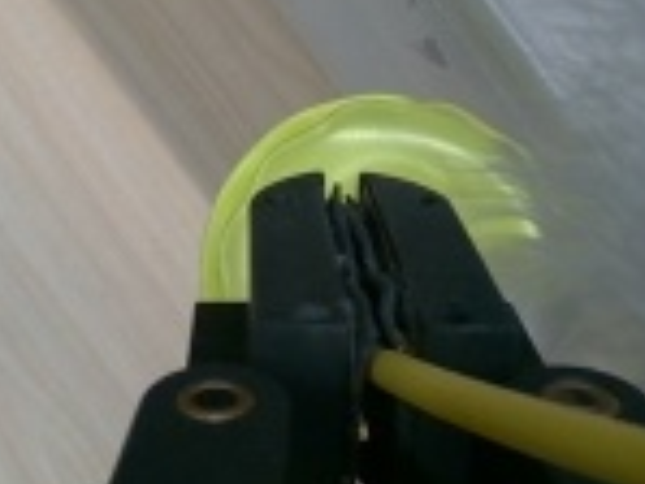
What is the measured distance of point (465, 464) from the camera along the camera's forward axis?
0.081 m

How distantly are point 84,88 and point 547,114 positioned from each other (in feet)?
0.811

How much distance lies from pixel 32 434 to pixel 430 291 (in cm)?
38.2

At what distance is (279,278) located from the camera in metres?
0.094

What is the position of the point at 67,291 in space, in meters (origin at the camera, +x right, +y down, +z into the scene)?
(-0.121, 0.023, 0.439)

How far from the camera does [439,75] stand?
1.042 feet

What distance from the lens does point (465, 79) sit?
0.990ft

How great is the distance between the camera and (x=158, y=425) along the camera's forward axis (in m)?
0.072

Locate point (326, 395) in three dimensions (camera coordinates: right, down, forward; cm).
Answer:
(0.0, 1.4, 8.6)

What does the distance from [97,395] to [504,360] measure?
37.8 centimetres

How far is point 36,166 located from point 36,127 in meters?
0.019

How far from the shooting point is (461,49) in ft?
0.951

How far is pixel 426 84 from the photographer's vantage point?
33.4 centimetres

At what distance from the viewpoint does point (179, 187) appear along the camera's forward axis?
446 millimetres

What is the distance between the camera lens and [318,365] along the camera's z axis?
0.086 m

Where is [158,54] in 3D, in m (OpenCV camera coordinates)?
(-0.080, -0.091, 0.445)
